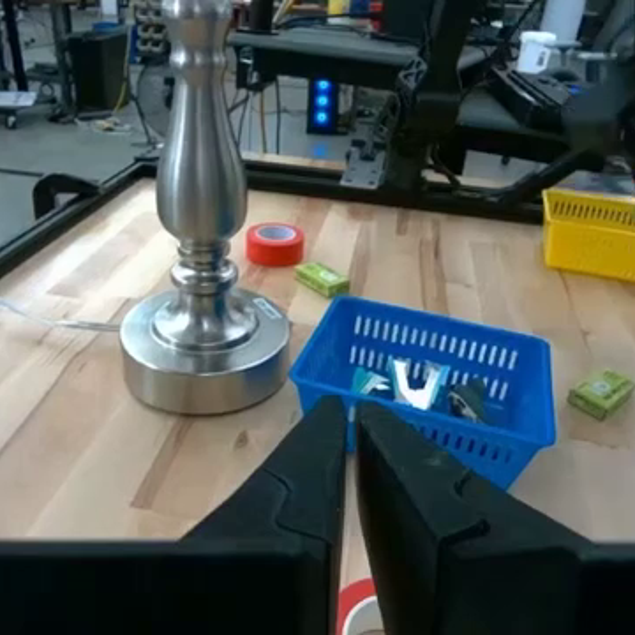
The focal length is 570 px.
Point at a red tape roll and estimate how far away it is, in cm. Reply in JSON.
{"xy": [276, 239], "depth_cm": 60.6}
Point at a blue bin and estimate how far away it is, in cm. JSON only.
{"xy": [369, 332], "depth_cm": 43.0}
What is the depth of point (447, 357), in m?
0.419
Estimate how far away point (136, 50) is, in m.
4.252
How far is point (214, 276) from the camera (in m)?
0.387
